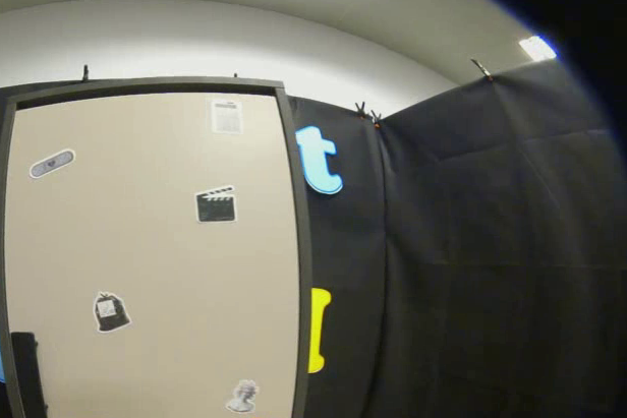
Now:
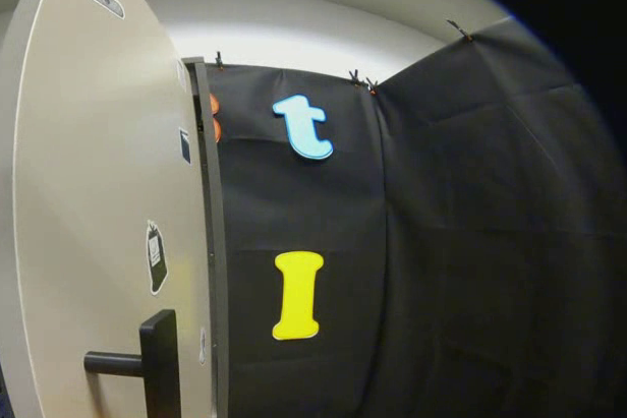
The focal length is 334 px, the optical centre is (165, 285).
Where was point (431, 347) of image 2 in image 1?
[430, 376]
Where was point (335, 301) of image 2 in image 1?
[339, 336]
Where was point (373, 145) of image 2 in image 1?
[376, 180]
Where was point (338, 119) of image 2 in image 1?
[345, 152]
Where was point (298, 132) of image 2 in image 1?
[312, 165]
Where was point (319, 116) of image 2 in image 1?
[330, 149]
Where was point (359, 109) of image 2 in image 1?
[364, 142]
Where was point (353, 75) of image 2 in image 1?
[360, 107]
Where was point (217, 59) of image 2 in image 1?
[230, 82]
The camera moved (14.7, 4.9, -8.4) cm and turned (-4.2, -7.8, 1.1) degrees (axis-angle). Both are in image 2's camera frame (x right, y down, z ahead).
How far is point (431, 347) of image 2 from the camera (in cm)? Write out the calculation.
In image 1: (430, 376)
Lens distortion: too large to triangulate
Depth ≈ 77.0 cm
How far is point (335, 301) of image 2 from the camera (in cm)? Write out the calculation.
In image 1: (339, 336)
Lens distortion: too large to triangulate
Depth ≈ 101.2 cm
